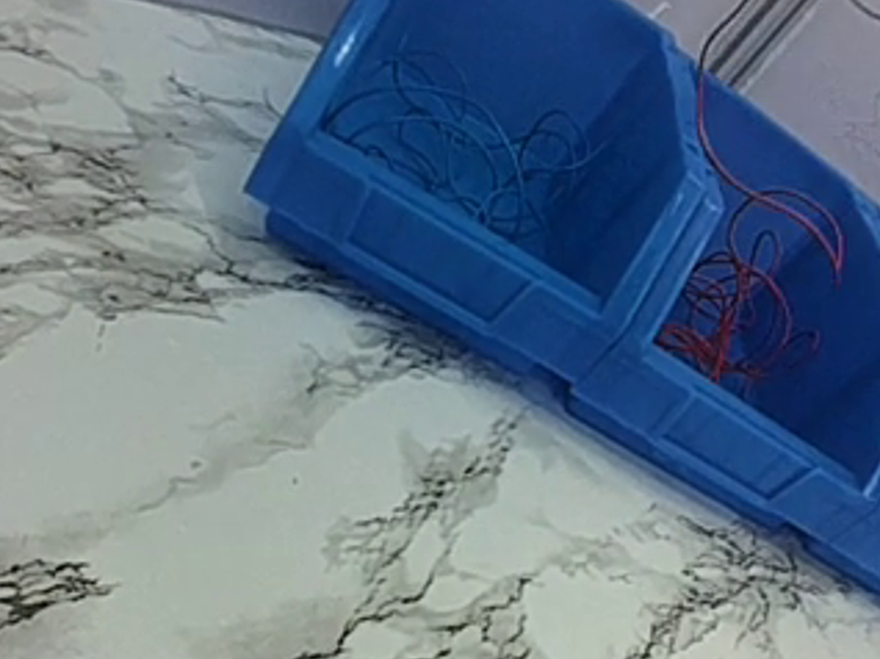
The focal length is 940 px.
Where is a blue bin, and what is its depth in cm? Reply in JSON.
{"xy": [485, 156], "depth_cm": 52.2}
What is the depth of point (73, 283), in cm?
29.3
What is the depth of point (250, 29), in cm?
48.4
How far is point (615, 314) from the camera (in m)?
0.355
